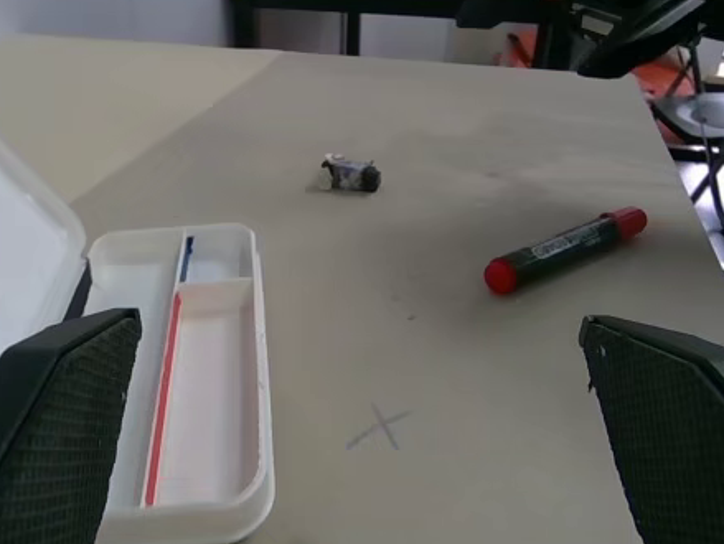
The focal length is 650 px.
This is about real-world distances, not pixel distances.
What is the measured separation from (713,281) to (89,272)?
13.07 inches

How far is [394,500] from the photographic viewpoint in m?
0.22

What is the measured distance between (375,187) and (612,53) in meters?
0.16

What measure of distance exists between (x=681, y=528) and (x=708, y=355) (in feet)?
0.07

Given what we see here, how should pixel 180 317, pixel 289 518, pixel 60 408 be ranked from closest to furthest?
pixel 60 408
pixel 289 518
pixel 180 317

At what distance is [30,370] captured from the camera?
0.07 metres

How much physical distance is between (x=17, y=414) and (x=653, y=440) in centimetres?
7.5

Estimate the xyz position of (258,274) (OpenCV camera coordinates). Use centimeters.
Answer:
(-4.9, 0.1, 30.5)

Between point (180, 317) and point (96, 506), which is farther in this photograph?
point (180, 317)

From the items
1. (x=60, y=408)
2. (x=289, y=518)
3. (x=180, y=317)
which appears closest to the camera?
(x=60, y=408)

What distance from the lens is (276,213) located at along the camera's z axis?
1.381 feet

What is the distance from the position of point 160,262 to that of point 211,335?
0.08m

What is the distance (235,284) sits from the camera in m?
0.30

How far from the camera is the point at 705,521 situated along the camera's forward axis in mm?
73

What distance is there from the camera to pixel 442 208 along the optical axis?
431mm

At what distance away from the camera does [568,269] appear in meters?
0.36

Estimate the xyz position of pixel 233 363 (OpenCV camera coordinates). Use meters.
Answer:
(-0.055, 0.039, 0.273)

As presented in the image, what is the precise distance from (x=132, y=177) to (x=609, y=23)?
1.070ft

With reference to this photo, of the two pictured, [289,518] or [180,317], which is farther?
[180,317]

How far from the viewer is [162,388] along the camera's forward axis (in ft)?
0.83

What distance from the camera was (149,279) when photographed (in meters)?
0.34

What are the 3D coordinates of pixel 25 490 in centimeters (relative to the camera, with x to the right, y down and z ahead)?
(-3.3, 2.2, 6.1)

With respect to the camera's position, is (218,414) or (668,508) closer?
(668,508)
